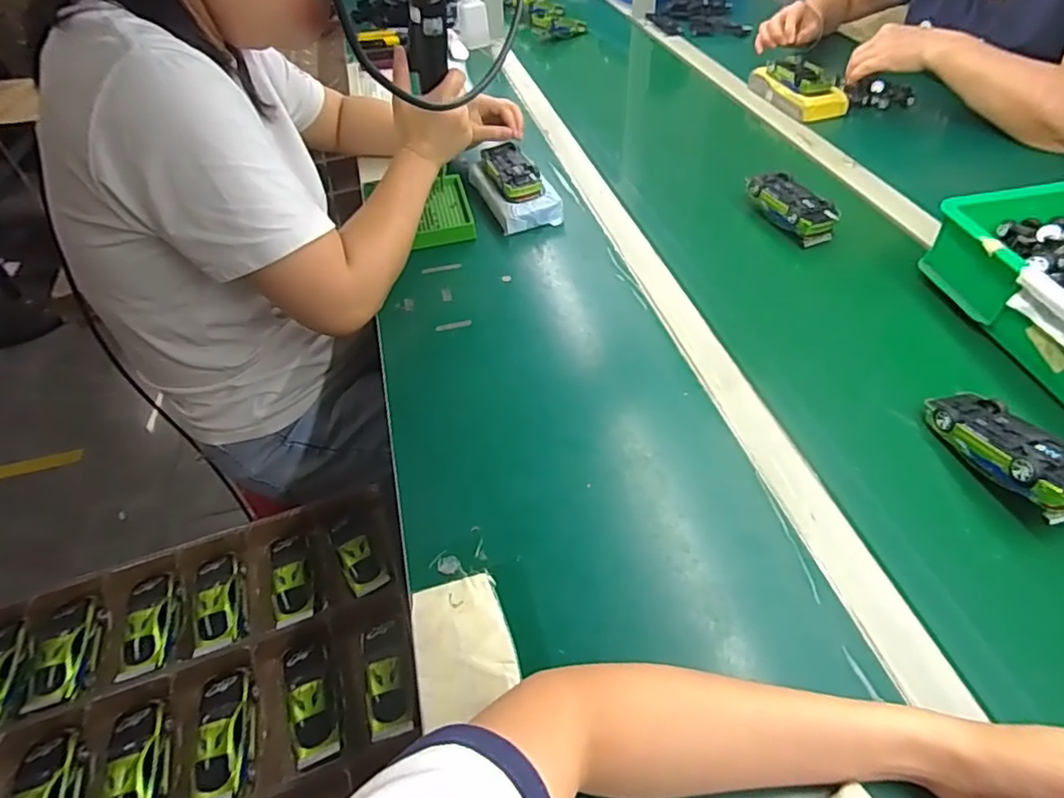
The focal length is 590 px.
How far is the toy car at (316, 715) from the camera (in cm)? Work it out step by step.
Edge pixels: (302, 648), (319, 763)
Actual size ≈ 12.1 cm
Size in pixels = sqrt((319 - 302)^2 + (763 - 648)^2) = 116 px
Depth = focal length * actual size / size in pixels = 590 * 12.1 / 116 = 61.5 cm
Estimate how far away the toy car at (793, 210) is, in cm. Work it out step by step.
Edge pixels: (750, 177), (832, 238)
Actual size ≈ 12.6 cm
Size in pixels = sqrt((832 - 750)^2 + (238 - 177)^2) = 102 px
Depth = focal length * actual size / size in pixels = 590 * 12.6 / 102 = 72.9 cm
